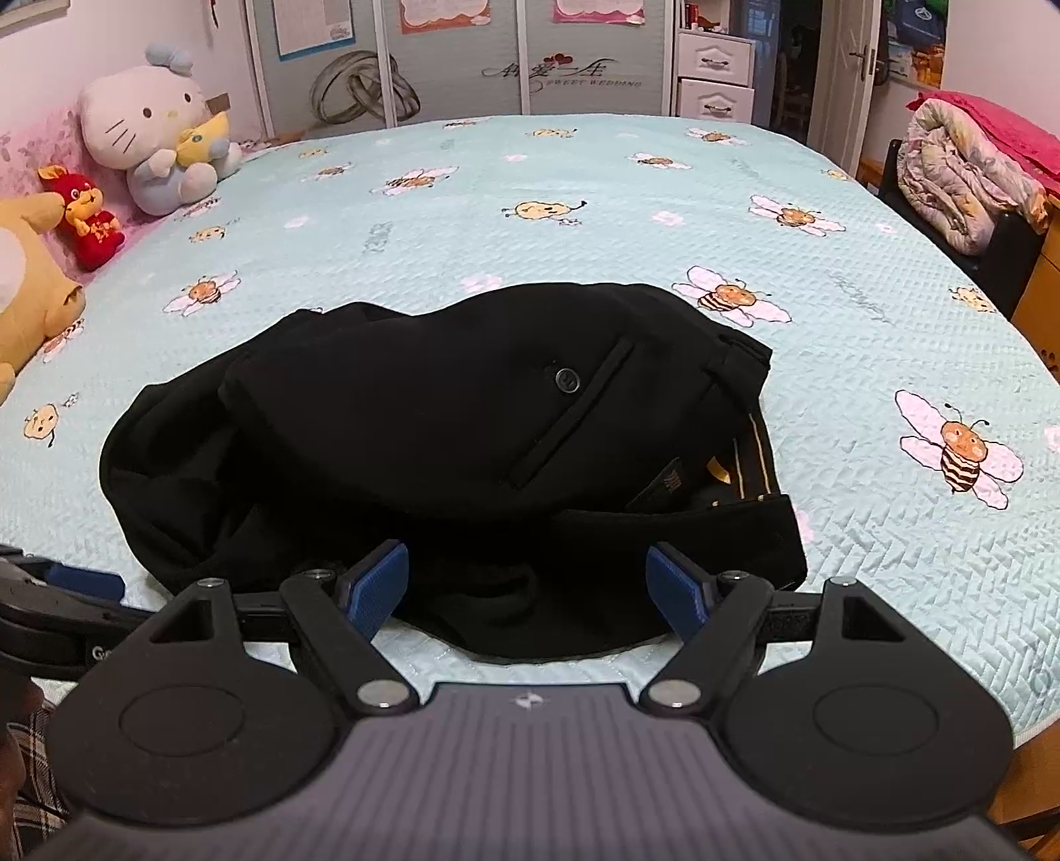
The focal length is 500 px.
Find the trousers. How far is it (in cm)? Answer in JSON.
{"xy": [463, 436], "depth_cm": 27.3}
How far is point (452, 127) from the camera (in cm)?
127.5
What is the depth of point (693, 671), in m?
0.064
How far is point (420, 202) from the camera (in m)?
0.827
